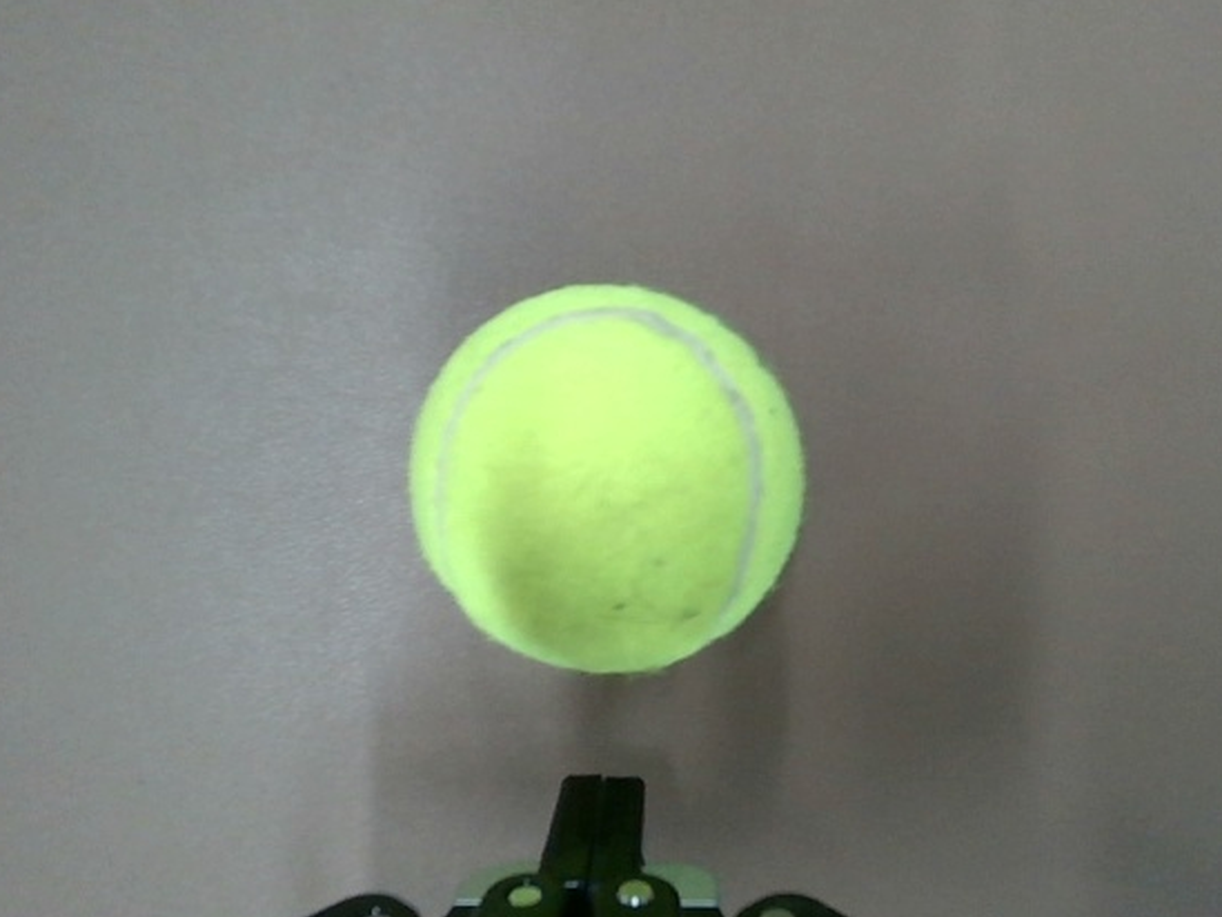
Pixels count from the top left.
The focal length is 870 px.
1. I'd like to know the width of the yellow-green tennis ball at (606, 450). Give it in centimeters.
Around 6.4 cm
2. Can you tell how far the yellow-green tennis ball at (606, 450) is from the camera? Give it in centimeters.
Around 12.8 cm
